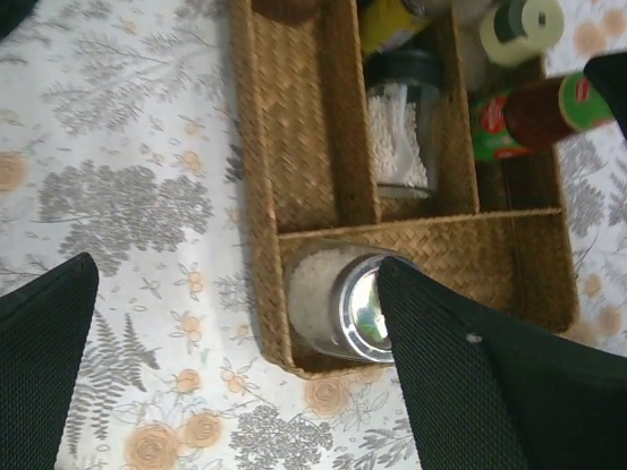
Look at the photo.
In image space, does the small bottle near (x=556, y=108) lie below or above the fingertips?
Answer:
above
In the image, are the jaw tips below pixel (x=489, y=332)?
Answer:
no
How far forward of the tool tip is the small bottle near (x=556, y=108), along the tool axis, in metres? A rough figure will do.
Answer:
0.18 metres
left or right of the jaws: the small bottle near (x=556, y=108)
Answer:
right
